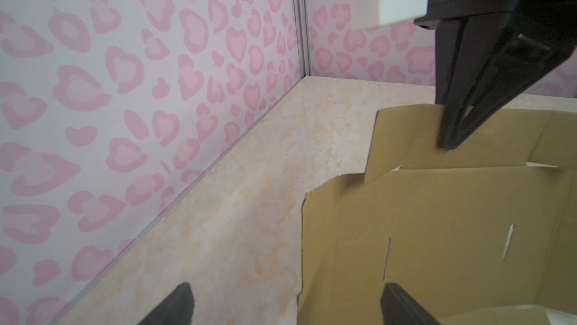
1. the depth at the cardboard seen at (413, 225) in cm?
18.9
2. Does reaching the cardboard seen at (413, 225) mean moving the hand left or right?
right
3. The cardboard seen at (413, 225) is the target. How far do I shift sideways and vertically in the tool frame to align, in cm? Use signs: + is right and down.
[11.4, 3.7]
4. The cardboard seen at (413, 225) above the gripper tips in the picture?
yes
